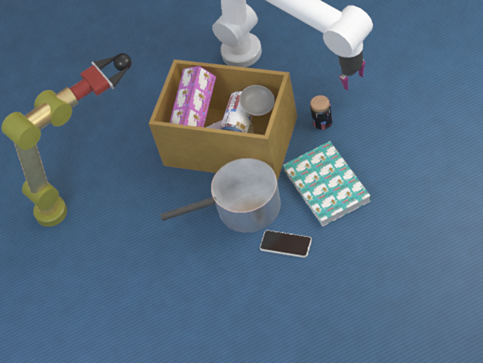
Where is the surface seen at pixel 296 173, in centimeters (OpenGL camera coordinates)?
(16.9, 2.5, -350.9)

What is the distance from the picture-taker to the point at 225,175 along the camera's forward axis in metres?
3.494

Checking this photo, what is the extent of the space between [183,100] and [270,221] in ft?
1.500

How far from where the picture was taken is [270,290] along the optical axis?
3319 mm

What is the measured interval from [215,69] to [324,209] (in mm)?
565

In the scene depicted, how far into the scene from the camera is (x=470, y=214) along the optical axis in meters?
3.363

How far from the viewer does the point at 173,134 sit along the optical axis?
3.480 metres

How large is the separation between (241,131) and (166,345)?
2.295ft

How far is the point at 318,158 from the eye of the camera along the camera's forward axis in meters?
3.530

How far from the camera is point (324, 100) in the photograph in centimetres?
356.0

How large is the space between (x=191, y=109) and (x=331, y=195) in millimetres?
502

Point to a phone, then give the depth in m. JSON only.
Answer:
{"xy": [285, 243], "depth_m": 3.394}

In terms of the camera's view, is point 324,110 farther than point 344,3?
No

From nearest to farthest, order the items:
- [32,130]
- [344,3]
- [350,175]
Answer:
1. [32,130]
2. [350,175]
3. [344,3]

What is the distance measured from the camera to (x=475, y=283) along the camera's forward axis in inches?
127.10

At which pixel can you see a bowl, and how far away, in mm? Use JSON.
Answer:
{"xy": [256, 100], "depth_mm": 3533}

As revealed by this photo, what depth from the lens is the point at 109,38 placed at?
4.008m

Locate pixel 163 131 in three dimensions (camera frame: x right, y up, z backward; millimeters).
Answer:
(-240, 154, -3479)

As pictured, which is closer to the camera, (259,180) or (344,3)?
(259,180)
